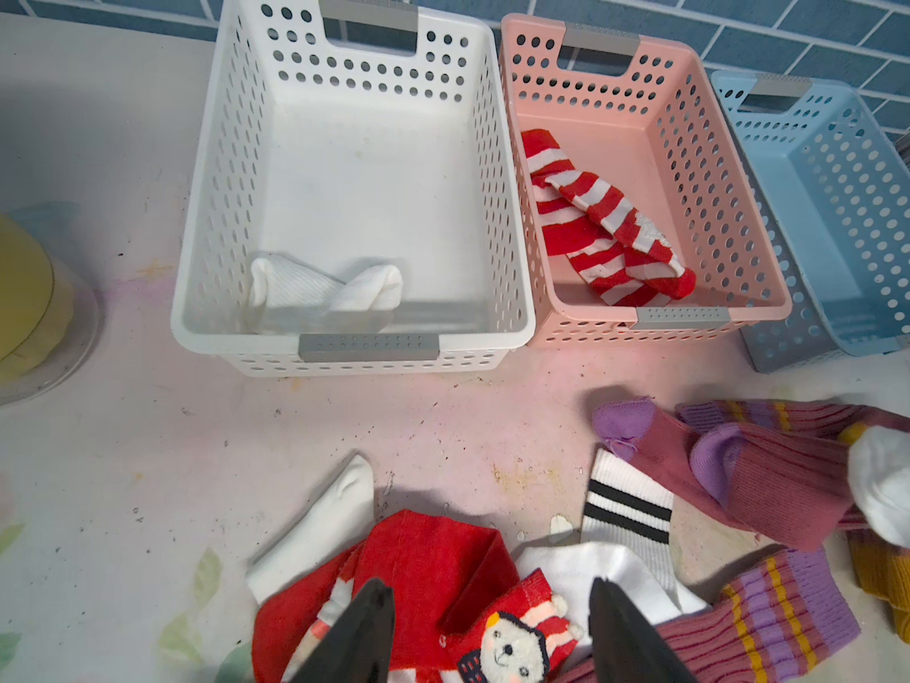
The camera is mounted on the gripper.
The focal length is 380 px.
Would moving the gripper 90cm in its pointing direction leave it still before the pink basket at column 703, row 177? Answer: no
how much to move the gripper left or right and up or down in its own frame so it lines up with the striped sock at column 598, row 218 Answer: right 9.1cm, up 4.5cm
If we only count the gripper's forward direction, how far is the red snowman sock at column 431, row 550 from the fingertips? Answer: ~10.6cm
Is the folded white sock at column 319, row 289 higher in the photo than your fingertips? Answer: yes
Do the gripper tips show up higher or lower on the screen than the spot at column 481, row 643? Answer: higher
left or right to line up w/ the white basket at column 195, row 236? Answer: left
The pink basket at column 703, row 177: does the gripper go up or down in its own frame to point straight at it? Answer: up
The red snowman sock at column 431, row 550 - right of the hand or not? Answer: no
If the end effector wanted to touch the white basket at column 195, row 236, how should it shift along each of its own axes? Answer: left 17.6cm, up 5.0cm, forward 17.3cm
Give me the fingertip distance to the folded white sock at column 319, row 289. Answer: ~26.8cm
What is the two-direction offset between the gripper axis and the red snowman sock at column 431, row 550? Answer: left 3.9cm, down 12.0cm
